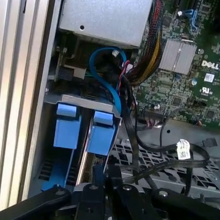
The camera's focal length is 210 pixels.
1. Figure out whether the spot at x=142, y=174 or the spot at x=111, y=33 is nearer the camera.
The spot at x=111, y=33.
2. Relative to the camera, is the spot at x=46, y=123 nearer than the spot at x=46, y=84?
No.
3. Check which of the spot at x=16, y=160 and the spot at x=8, y=61 is farther from the camera.
The spot at x=16, y=160.
